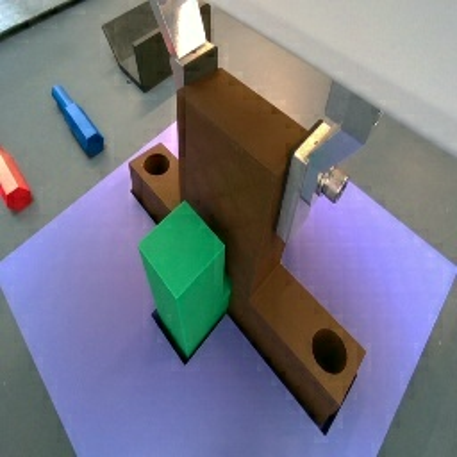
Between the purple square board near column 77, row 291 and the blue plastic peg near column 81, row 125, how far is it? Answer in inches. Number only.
7.0
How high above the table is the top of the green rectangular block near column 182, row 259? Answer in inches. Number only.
4.4
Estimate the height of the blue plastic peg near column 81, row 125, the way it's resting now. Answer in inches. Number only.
0.8
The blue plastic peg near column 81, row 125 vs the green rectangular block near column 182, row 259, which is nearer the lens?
green rectangular block
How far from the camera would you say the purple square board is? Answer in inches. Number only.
7.2
